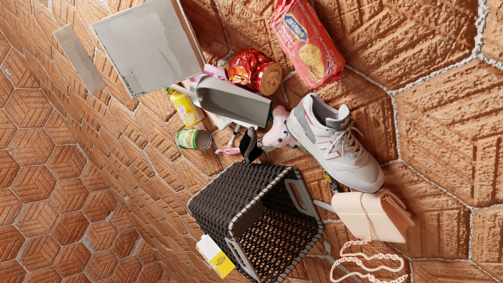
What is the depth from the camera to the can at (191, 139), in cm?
117.2
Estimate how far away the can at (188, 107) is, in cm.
106.6
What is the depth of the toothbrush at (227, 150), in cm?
111.8
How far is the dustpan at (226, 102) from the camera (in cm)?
81.0
